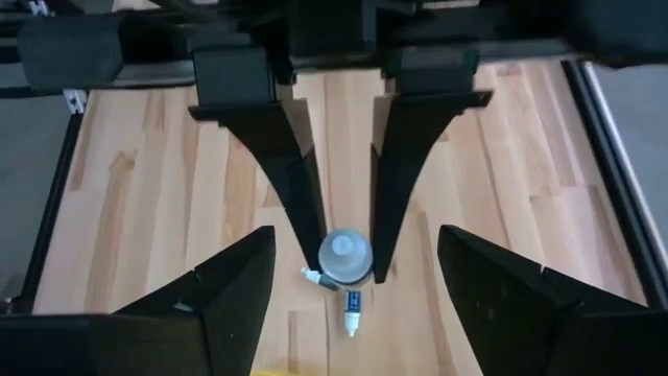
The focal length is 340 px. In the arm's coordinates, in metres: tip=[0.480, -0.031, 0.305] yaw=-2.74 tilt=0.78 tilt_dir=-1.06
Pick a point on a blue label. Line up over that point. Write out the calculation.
Blue label: pixel (353, 296)
Going straight down, the gripper lands at: (365, 243)
Error right in the image ≈ -0.018 m
Error up in the image ≈ 0.014 m (measured in the arm's xy plane; from this camera angle, the point appears below the landing spot)
Image right, in the arm's axes = (cos(yaw), sin(yaw)) = (cos(-2.74), sin(-2.74)) = (-0.920, -0.391)
Image up, in the arm's axes = (-sin(yaw), cos(yaw)) = (0.391, -0.920)
Move = error right · image right + error up · image up = -0.018 · (-0.920, -0.391) + 0.014 · (0.391, -0.920) = (0.022, -0.006) m
New position = tip + move = (0.480, -0.031) + (0.022, -0.006) = (0.502, -0.037) m
Length of the move = √(0.022² + (-0.006)²) = 0.023 m
Lined up before moving (within 0.02 m)? 0.023 ≥ 0.02, so no
